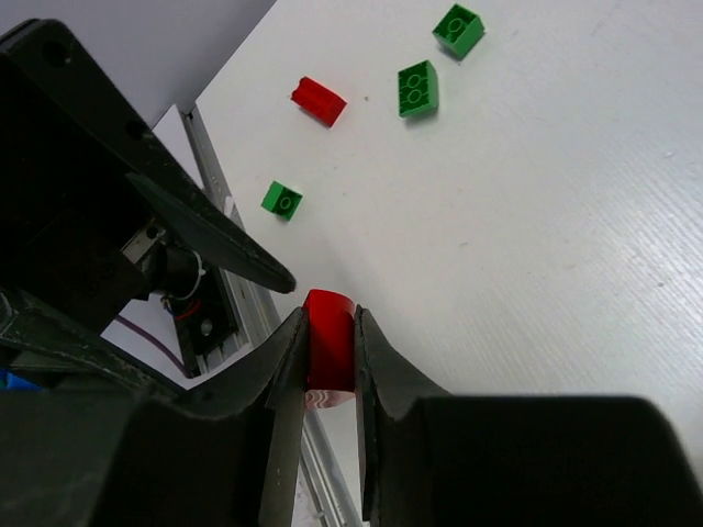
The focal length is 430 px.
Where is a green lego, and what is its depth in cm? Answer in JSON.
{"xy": [419, 93], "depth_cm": 39.3}
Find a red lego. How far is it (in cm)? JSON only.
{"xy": [323, 103], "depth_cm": 46.2}
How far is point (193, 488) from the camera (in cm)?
4.8
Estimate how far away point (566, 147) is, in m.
0.327
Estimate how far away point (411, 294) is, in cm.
37.9
